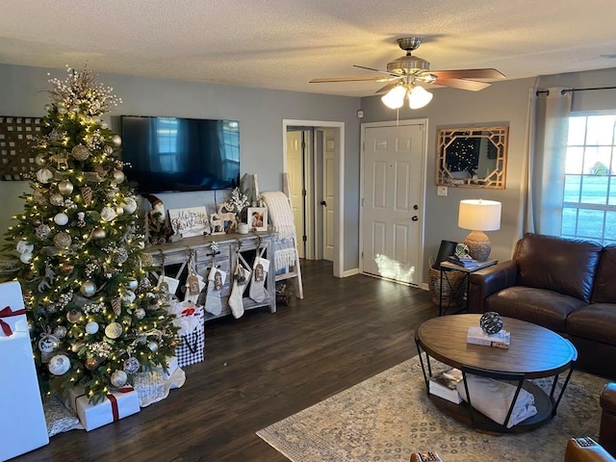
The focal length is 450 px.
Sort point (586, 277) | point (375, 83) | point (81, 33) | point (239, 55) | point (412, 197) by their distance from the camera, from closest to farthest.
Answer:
point (81, 33) → point (239, 55) → point (586, 277) → point (375, 83) → point (412, 197)

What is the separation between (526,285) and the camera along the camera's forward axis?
4.18m

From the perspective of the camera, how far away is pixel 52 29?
251 cm

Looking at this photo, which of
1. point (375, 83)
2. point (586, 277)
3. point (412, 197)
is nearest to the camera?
point (586, 277)

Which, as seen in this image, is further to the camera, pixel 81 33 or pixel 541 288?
pixel 541 288

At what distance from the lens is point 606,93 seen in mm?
3941

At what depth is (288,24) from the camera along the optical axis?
97.0 inches

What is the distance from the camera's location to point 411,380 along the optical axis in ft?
10.9

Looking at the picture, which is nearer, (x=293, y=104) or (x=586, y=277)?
(x=586, y=277)

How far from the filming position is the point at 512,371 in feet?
8.30

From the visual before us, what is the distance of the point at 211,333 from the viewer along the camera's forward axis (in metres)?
4.30

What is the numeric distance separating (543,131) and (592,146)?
0.44 m

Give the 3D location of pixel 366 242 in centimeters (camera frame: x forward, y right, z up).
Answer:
(619, 80, -15)

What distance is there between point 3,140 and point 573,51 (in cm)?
432

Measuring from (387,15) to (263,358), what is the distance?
2.72m

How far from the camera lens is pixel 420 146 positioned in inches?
212

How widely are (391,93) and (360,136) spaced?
3106mm

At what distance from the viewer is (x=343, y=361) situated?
12.1ft

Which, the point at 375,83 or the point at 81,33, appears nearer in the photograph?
the point at 81,33

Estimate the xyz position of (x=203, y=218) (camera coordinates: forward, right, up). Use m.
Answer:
(4.59, -1.07, 0.12)

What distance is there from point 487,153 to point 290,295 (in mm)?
2635

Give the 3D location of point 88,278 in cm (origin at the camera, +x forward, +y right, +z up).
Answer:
(290, -142, -31)

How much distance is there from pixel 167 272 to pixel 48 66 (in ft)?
6.54
